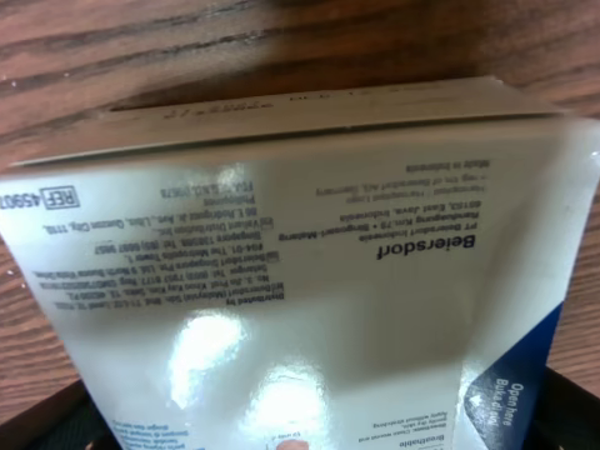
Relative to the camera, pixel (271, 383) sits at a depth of 6.5 centimeters.
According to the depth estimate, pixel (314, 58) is 7.7 centimeters from the camera.
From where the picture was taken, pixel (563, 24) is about 7.1 centimeters away.
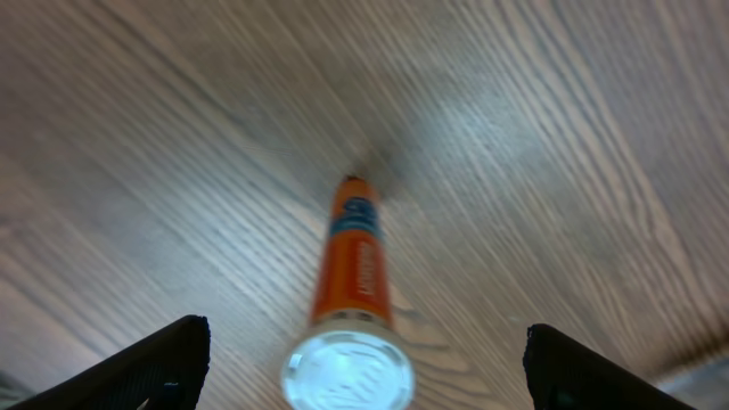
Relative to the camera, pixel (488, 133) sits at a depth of 20.7 centimeters.
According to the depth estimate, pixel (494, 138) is 20.8 centimeters from the camera.
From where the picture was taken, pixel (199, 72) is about 19.4 centimeters away.
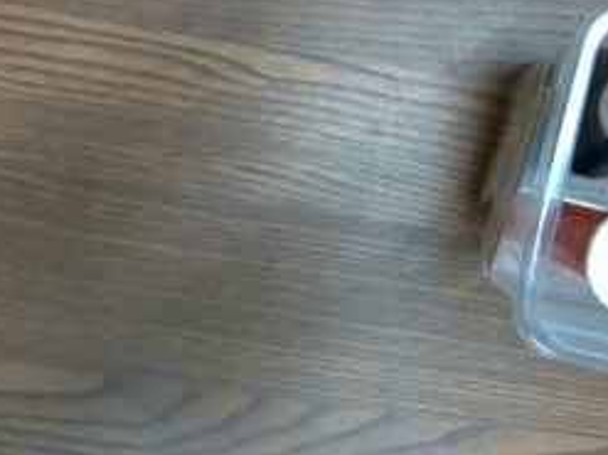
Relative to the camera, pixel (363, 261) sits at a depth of 37.9 centimeters.
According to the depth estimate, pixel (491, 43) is 37.2 centimeters from the camera.
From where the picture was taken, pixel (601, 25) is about 27.9 centimeters away.
